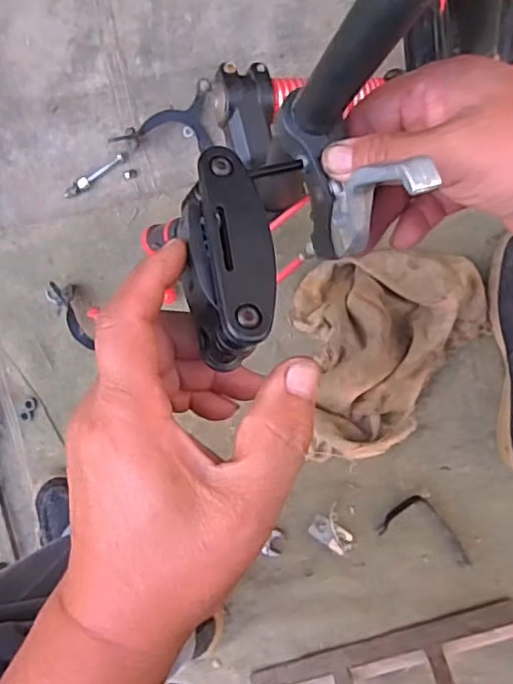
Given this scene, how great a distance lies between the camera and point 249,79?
0.434 m

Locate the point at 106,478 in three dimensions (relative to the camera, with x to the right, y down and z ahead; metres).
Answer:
(-0.054, 0.049, 0.226)

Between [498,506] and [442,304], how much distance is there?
249 millimetres

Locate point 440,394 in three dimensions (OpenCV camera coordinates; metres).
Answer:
(0.208, 0.058, 0.726)

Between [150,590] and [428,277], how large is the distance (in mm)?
510

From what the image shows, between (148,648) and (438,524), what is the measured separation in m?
0.566

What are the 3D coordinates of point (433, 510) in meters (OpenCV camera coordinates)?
(0.200, 0.190, 0.735)

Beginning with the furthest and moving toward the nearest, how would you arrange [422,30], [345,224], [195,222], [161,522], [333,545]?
[333,545]
[422,30]
[345,224]
[195,222]
[161,522]

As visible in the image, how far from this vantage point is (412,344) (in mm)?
665

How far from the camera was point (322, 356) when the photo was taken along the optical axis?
707mm

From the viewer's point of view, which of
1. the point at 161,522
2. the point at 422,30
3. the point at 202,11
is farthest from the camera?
the point at 202,11

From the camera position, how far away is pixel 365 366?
2.152 feet

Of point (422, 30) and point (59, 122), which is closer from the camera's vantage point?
point (422, 30)

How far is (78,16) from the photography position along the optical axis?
665 millimetres

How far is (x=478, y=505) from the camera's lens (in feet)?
2.415

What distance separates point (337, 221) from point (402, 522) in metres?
0.527

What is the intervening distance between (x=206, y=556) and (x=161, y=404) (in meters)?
0.055

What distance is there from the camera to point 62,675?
23.2 cm

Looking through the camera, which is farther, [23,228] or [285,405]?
[23,228]

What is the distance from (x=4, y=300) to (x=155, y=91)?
30.4cm

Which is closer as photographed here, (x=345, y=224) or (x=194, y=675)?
(x=345, y=224)

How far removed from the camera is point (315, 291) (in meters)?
0.700

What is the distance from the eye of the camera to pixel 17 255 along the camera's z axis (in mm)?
716
